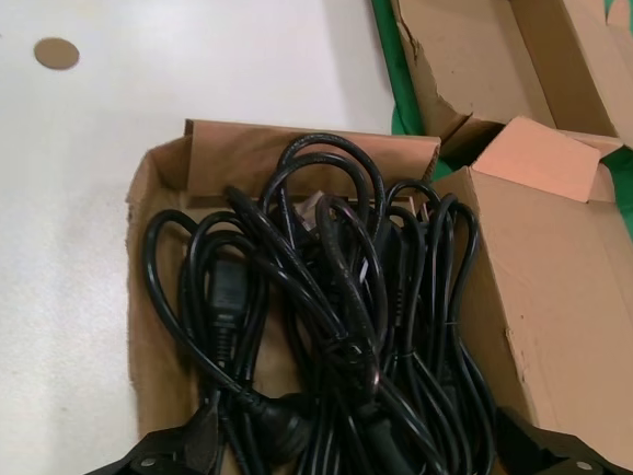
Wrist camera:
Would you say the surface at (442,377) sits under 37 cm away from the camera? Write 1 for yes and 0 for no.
1
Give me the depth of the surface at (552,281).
32.4 cm
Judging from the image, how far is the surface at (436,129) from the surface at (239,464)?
27.3 cm
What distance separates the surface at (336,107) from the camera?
35.3 cm
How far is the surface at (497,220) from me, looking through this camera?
31.0 cm
